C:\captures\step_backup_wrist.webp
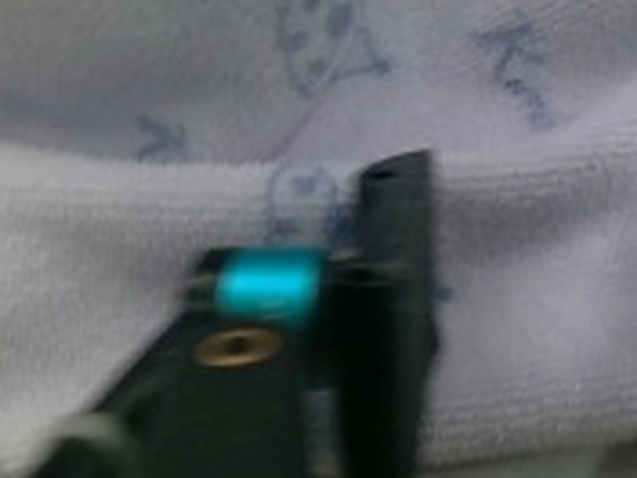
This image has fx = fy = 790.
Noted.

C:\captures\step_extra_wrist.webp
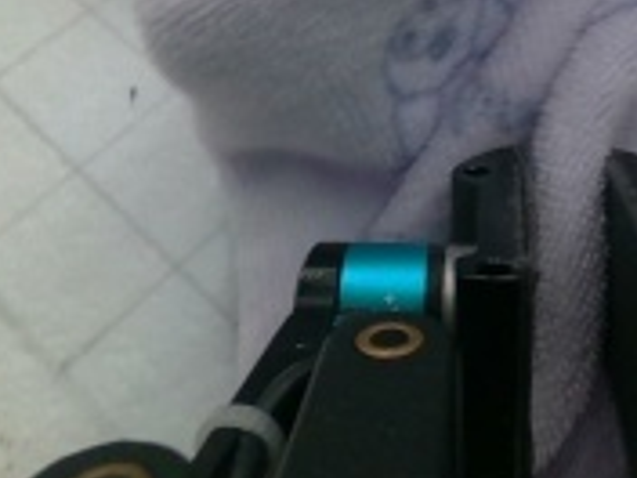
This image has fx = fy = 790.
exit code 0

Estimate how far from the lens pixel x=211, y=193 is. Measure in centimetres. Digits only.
12.1
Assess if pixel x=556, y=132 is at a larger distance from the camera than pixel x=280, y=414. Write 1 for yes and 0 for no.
1
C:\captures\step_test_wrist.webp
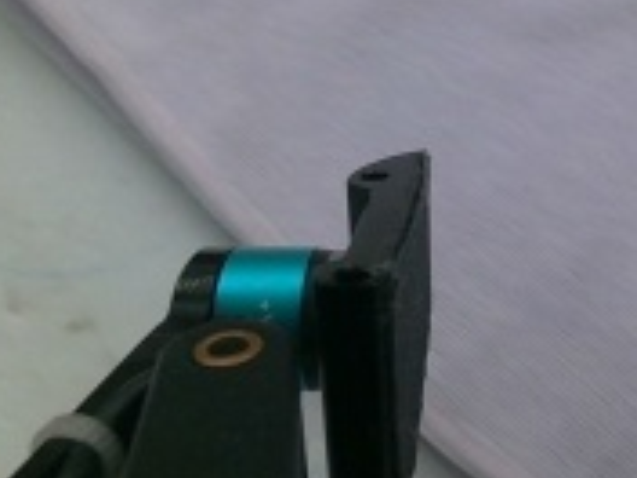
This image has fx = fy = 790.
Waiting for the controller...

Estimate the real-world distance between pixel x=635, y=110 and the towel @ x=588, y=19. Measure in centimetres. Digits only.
3.0
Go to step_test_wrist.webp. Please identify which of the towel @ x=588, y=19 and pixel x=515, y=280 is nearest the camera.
pixel x=515, y=280
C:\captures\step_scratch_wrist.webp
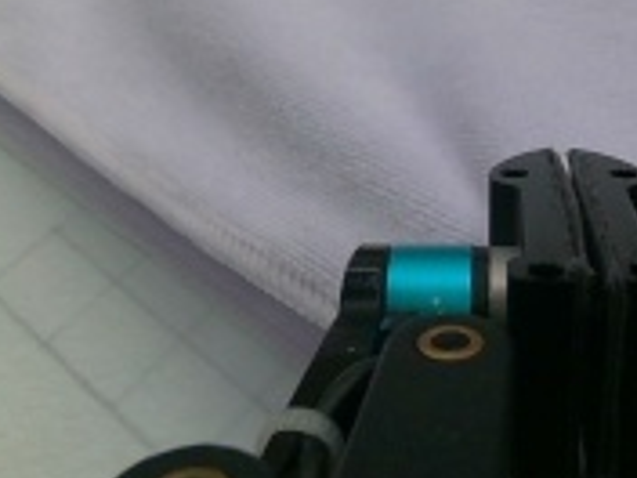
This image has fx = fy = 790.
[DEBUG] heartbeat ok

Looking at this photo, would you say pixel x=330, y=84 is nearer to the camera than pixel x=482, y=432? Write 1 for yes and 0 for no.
0
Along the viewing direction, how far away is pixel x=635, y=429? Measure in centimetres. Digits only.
7.9
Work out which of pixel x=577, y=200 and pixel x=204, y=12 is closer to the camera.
pixel x=577, y=200
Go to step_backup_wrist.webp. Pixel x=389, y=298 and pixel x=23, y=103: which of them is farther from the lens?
pixel x=23, y=103
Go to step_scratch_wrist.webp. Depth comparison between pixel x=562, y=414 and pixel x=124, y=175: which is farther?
pixel x=124, y=175
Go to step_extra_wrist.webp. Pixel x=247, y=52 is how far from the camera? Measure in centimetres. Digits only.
9.0
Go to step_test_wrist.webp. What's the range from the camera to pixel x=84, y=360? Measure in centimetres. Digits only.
16.1
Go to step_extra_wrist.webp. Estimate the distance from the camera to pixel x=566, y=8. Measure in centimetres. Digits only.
9.7
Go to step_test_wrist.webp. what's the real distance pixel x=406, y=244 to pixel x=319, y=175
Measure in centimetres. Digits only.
9.3
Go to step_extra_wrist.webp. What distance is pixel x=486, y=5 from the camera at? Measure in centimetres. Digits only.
9.6
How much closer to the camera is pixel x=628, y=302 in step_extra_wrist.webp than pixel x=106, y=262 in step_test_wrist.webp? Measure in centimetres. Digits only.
9.0
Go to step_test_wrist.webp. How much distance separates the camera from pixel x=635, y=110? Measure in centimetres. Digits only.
17.1
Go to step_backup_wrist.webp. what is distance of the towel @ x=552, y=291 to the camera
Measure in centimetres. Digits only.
9.2
